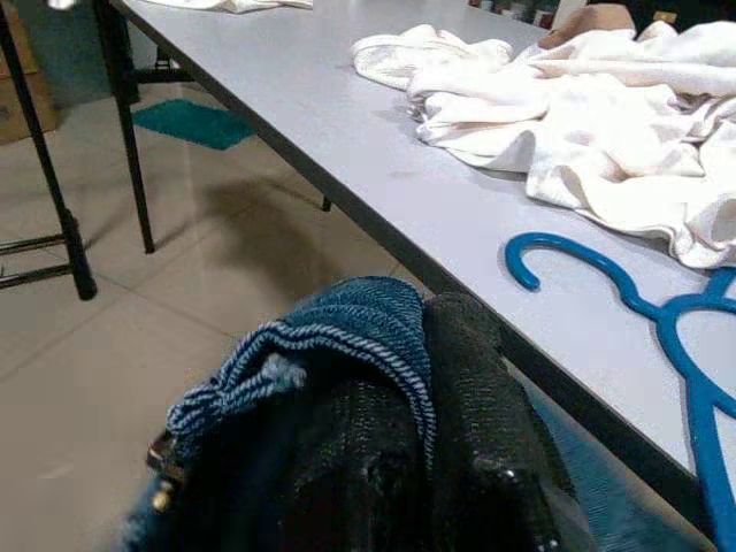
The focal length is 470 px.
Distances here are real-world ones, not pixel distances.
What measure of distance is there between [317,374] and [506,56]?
53.7 cm

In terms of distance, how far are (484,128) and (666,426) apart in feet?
0.738

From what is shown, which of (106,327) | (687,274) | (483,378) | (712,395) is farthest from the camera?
(106,327)

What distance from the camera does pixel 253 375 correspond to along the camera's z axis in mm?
69

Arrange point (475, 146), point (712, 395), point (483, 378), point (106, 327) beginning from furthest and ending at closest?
point (106, 327)
point (475, 146)
point (712, 395)
point (483, 378)

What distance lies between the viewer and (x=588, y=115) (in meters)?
0.311

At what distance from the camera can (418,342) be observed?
71 millimetres

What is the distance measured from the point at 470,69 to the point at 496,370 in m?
0.344

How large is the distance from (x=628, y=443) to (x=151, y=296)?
3.638 feet

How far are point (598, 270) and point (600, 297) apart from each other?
21 mm

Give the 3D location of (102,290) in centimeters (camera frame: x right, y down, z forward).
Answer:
(-63.0, 4.2, 108.6)

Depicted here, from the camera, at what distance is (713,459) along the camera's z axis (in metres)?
0.148

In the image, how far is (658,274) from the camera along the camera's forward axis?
230 millimetres

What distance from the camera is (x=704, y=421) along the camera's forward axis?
159 mm

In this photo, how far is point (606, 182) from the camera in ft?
0.902

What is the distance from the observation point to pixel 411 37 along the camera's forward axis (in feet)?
1.562

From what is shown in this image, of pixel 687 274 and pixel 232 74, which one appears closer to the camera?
pixel 687 274

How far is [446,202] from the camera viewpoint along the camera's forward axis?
0.260 metres

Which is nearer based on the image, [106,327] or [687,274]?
[687,274]

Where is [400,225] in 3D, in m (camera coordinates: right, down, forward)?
(0.017, -0.024, 0.235)

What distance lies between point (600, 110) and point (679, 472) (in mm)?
252

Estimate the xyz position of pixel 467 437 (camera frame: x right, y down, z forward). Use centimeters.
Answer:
(1.2, 2.0, 5.5)

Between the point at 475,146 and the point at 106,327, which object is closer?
the point at 475,146
